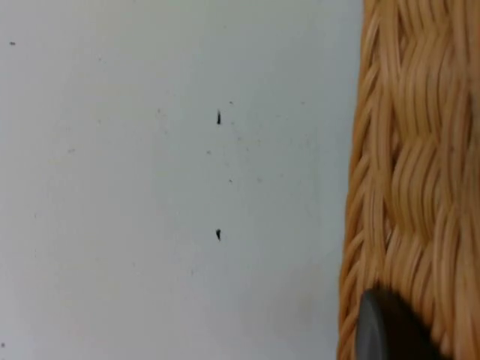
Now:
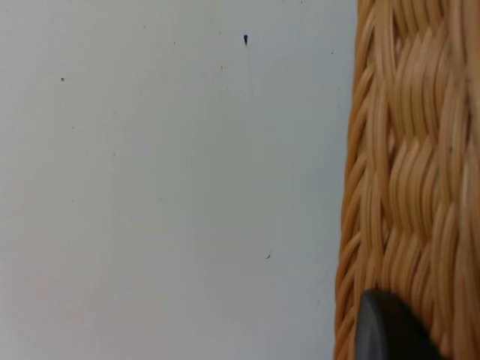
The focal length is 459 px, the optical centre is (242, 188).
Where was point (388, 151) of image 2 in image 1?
moved
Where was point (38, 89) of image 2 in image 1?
out of view
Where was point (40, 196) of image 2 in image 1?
out of view
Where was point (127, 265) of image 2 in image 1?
out of view
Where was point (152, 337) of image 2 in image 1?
out of view
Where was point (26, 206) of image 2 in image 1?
out of view
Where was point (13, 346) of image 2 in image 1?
out of view
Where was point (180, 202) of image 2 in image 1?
out of view
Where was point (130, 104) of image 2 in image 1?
[92, 343]
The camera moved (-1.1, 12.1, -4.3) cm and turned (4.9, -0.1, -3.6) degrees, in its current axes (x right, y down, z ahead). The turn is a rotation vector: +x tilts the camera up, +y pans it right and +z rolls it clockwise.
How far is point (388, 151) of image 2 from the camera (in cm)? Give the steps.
Match in image 1: it moved, so can't triangulate
Depth ≈ 10.6 cm
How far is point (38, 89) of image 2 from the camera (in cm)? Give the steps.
Match in image 1: out of view, so can't triangulate
Depth ≈ 21.6 cm
